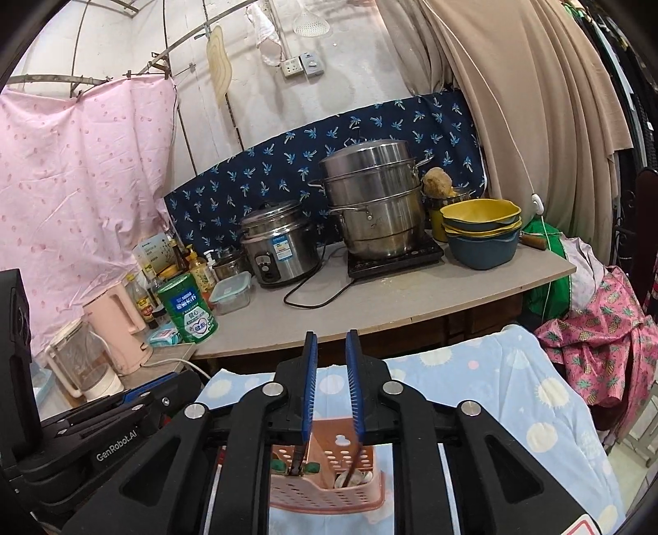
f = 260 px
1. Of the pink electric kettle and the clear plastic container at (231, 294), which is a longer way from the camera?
the clear plastic container
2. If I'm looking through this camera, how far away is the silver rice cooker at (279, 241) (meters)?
0.789 metres
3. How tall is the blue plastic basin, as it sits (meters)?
0.091 metres
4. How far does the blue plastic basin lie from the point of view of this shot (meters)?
0.549 metres
